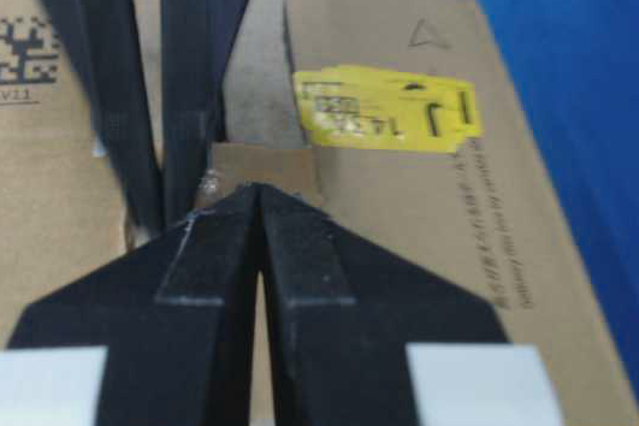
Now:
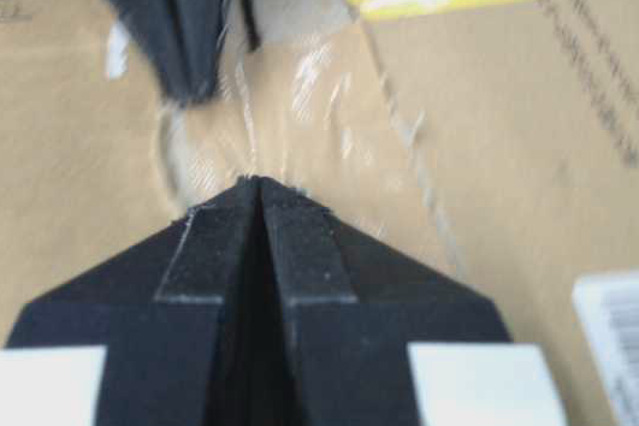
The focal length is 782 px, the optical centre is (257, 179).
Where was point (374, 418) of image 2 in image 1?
on the gripper
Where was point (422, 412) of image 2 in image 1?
on the gripper
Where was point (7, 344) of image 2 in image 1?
on the gripper
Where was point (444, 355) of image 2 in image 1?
on the gripper
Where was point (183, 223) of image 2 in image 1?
on the gripper
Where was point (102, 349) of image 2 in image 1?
on the gripper
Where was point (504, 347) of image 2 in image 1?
on the gripper
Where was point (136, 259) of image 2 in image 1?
on the gripper
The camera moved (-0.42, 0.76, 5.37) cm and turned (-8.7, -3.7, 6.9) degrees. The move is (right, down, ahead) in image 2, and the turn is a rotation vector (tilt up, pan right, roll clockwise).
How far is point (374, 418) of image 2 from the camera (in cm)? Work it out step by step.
Same point in image 1: it moves with the camera, so can't triangulate
Estimated depth ≈ 7.7 cm
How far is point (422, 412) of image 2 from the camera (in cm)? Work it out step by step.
Same point in image 1: it moves with the camera, so can't triangulate
Estimated depth ≈ 7.8 cm
